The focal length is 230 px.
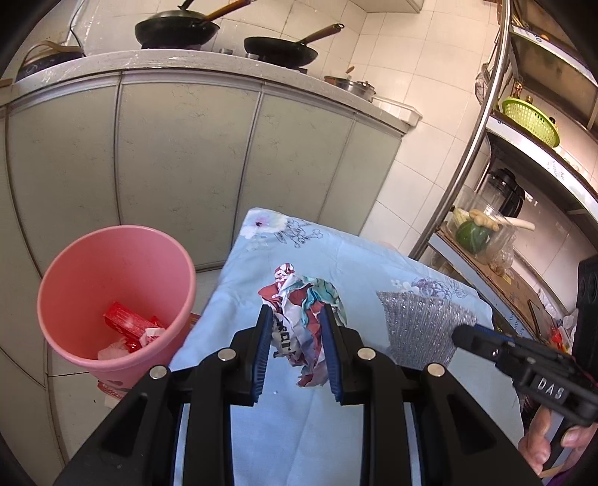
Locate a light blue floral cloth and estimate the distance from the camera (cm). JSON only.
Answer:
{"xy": [299, 429], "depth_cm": 16.1}

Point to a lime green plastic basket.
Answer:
(530, 119)

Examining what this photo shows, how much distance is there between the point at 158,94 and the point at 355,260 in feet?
1.95

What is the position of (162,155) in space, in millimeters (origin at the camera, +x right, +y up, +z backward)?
(-362, 263, -498)

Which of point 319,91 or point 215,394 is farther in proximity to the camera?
point 319,91

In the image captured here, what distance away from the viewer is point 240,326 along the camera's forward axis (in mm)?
231

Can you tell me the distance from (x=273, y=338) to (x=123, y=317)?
13.25 inches

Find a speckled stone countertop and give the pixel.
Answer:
[209, 62]

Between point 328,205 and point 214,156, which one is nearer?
point 214,156

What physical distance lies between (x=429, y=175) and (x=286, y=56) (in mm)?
805

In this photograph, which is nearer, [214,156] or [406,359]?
[406,359]

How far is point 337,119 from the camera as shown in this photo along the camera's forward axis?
0.72m

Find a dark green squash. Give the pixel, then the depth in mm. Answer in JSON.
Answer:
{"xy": [472, 233], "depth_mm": 494}

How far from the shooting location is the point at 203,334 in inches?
8.04

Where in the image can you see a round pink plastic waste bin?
(75, 299)

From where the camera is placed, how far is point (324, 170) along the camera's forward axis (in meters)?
0.85

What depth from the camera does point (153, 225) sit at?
614 millimetres

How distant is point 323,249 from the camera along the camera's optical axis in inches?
15.08

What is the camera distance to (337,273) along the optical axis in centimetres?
34.8

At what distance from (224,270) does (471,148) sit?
65.3 cm

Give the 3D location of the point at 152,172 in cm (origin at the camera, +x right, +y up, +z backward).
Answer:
(-39.6, 22.3, -51.0)

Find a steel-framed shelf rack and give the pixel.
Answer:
(482, 123)

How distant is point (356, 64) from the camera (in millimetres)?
1030
